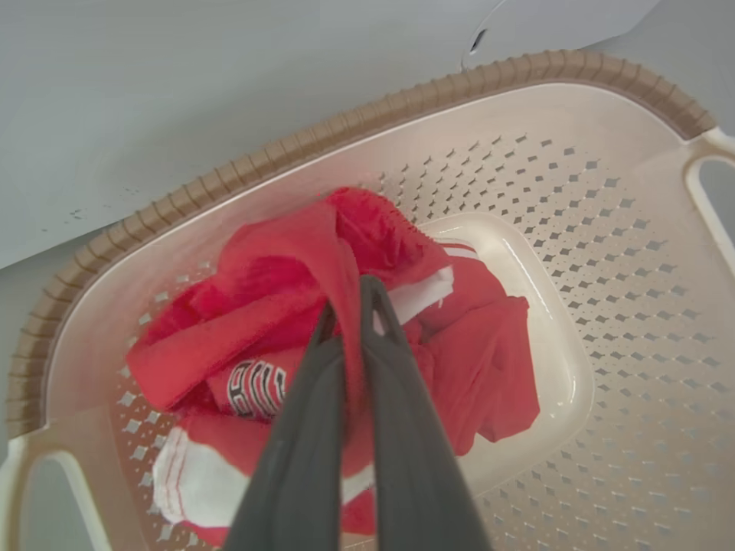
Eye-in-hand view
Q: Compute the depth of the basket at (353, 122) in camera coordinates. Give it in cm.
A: The basket at (353, 122) sits about 13.9 cm away.
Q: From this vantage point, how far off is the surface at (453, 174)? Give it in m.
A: Approximately 0.211 m.
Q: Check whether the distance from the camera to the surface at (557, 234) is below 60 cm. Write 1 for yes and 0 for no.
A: 1
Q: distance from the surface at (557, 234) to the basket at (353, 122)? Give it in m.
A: Around 0.197 m, point to point.
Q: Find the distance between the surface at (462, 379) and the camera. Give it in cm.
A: About 20.3 cm.
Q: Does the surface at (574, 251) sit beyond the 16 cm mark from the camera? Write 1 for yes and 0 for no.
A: 1
